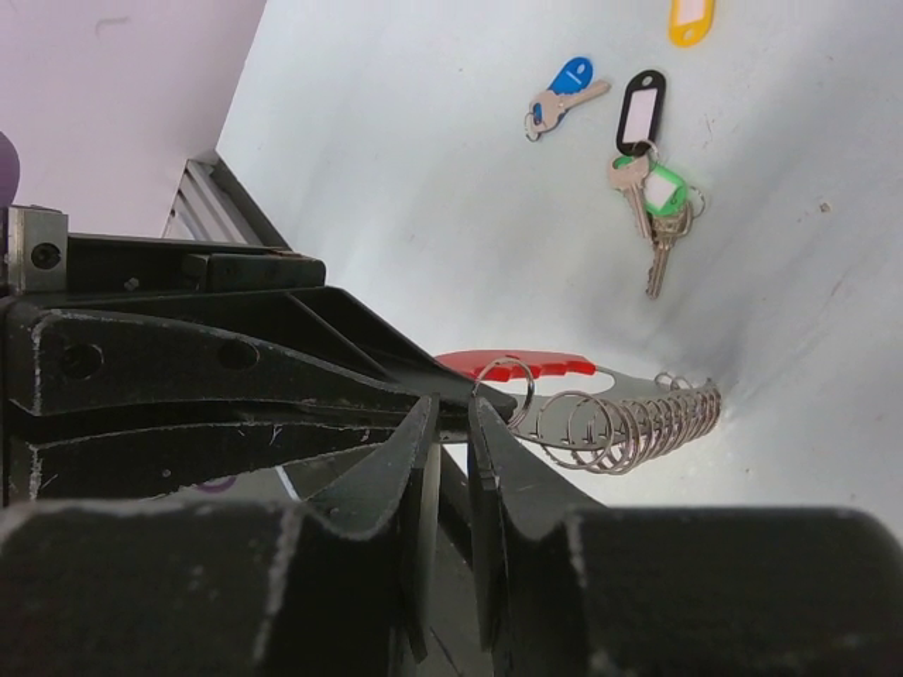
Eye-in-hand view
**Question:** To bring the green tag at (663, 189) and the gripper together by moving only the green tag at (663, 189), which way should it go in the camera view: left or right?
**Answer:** left

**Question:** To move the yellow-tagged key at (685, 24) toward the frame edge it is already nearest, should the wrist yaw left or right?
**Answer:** left

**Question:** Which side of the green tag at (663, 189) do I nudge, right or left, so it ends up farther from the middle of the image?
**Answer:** left

